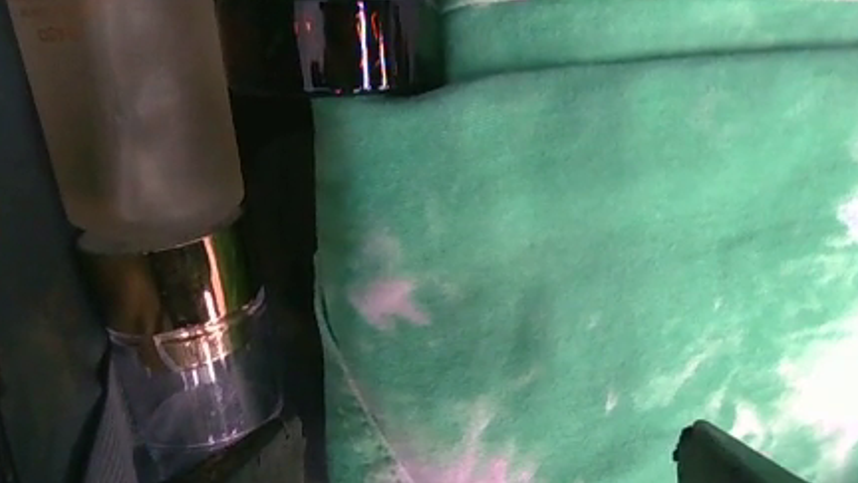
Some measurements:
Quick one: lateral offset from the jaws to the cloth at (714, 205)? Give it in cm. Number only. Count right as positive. 5.3
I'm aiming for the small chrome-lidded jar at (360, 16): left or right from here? left
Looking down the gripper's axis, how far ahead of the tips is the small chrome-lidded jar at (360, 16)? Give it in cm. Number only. 6.1
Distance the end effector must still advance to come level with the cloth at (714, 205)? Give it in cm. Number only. 6.1
